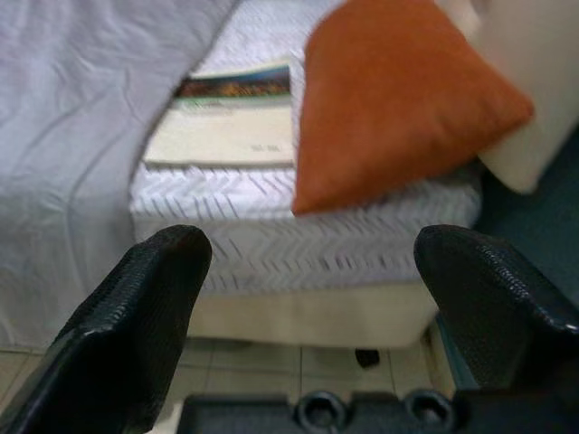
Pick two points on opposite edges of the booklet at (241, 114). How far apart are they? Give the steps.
Physical size ≈ 21.1 cm
Edges: (164, 114), (291, 114)
Size in the image = 291 - 164 = 127 px
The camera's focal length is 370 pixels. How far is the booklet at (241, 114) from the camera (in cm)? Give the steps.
Depth = focal length × physical size / size in the image = 370 × 21.1 / 127 = 61.5 cm
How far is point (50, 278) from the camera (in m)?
0.525
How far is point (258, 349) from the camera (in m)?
0.824
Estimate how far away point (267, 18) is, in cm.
101.3
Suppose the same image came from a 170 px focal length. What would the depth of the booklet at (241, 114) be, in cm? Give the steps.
Depth = focal length × physical size / size in the image = 170 × 21.1 / 127 = 28.2 cm
